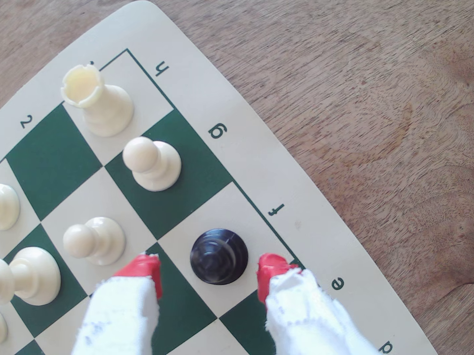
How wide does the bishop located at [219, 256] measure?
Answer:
2.1cm
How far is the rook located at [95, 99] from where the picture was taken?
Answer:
13.2cm
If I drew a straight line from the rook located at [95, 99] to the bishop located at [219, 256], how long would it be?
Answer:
6.9cm
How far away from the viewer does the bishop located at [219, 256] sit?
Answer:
13.7cm
